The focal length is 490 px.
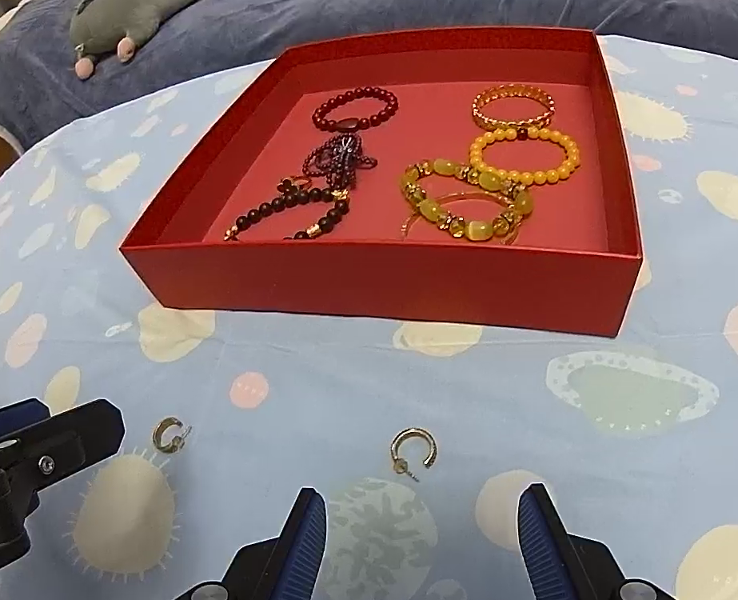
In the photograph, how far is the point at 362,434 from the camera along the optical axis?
194mm

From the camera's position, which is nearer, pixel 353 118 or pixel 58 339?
pixel 58 339

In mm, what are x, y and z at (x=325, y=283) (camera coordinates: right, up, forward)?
(-19, 7, 217)

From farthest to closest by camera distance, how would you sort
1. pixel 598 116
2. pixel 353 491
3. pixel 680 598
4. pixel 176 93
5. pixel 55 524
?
pixel 176 93 → pixel 598 116 → pixel 55 524 → pixel 353 491 → pixel 680 598

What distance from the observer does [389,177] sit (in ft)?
0.980

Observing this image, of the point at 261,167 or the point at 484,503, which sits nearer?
the point at 484,503

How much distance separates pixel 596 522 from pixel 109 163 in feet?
1.654

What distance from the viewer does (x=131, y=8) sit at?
902mm

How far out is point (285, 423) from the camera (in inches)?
8.11

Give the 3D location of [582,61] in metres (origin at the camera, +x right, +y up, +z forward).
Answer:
(0.151, 0.184, 0.315)

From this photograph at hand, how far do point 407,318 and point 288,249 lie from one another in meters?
0.061

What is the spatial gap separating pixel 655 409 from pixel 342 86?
1.125ft

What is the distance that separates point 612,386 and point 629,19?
796mm

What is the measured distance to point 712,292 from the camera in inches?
7.73

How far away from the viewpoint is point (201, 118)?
44.0cm

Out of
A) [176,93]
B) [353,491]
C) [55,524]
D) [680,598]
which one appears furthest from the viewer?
[176,93]

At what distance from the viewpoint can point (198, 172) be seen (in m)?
0.292

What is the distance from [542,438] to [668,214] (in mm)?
152

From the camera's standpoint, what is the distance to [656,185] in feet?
0.820

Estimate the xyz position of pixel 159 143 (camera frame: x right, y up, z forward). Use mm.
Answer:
(-202, 155, 433)

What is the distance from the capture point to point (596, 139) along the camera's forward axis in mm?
281

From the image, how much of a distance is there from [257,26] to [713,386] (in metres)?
0.971

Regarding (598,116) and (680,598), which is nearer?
(680,598)
